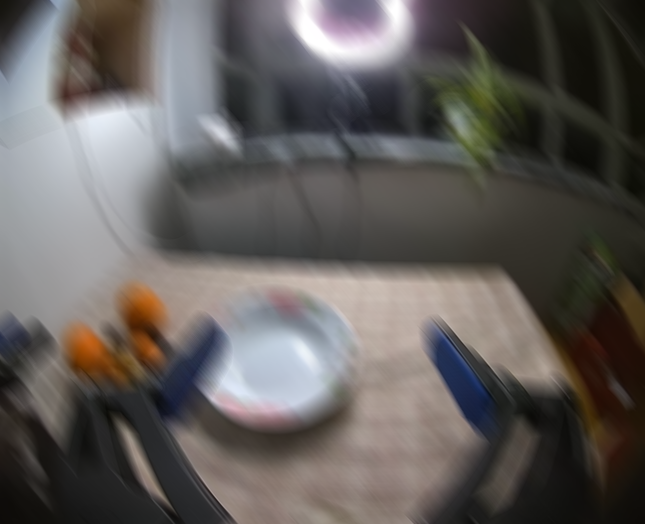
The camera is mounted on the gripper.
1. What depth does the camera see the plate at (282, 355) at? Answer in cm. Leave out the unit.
26.6
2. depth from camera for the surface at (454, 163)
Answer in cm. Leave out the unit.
41.5
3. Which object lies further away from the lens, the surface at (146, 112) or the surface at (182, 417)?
surface at (146, 112)
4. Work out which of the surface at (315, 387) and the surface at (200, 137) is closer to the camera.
surface at (315, 387)
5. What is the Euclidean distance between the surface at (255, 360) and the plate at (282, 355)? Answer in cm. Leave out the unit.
3.3
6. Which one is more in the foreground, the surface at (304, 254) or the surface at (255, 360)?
surface at (255, 360)
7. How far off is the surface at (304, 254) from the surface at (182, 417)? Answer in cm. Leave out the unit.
51.7
